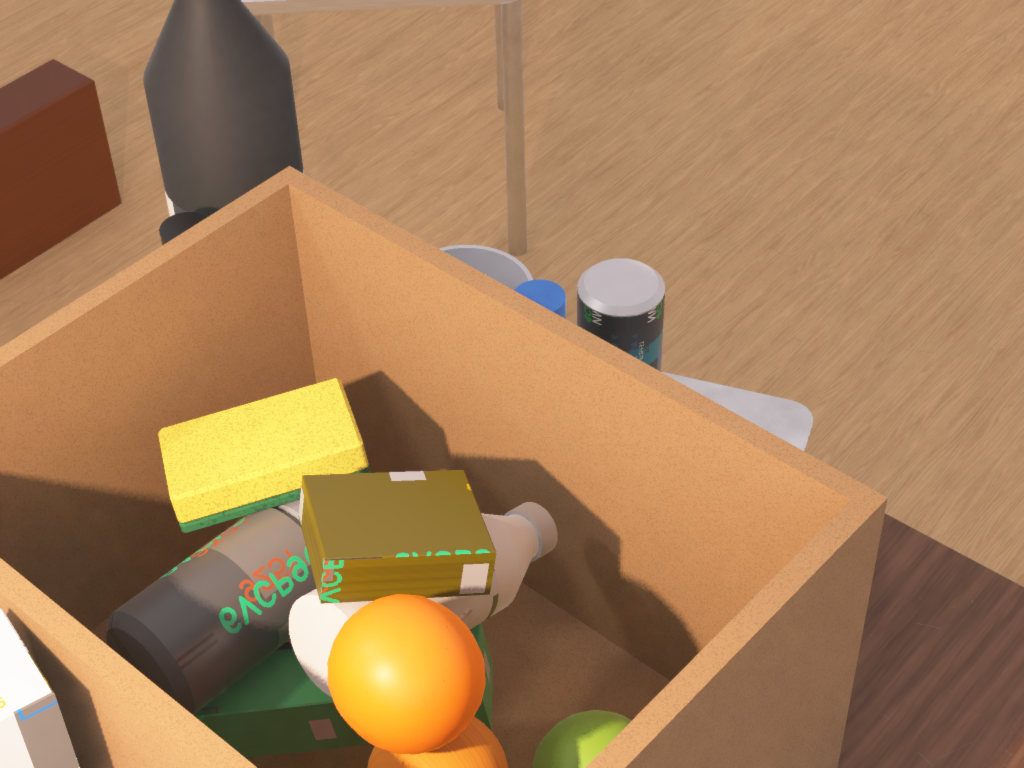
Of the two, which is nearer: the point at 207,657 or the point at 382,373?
the point at 207,657

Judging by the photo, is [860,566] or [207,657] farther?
[207,657]

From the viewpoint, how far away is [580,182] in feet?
8.879

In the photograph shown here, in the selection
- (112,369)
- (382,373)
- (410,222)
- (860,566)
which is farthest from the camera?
(410,222)

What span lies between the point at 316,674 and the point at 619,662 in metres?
0.217

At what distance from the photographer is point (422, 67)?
2.954 metres

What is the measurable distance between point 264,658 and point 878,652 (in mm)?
357

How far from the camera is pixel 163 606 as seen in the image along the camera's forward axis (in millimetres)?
860

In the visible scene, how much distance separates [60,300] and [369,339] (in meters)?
1.628

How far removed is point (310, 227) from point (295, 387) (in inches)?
4.91

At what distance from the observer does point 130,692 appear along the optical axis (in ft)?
2.365

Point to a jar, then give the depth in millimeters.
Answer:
[217, 608], 866 millimeters

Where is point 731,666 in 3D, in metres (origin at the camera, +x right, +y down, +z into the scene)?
(0.093, 0.120, 0.731)

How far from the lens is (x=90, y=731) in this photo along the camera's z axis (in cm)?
78.5

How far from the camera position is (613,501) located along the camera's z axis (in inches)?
36.41

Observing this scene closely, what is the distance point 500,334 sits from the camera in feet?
2.992

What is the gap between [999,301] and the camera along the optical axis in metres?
2.478

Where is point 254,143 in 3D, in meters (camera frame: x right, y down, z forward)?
(-0.154, -0.143, 1.029)
